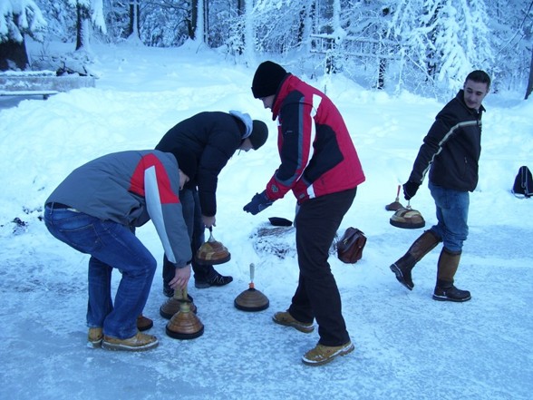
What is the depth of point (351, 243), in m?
4.066
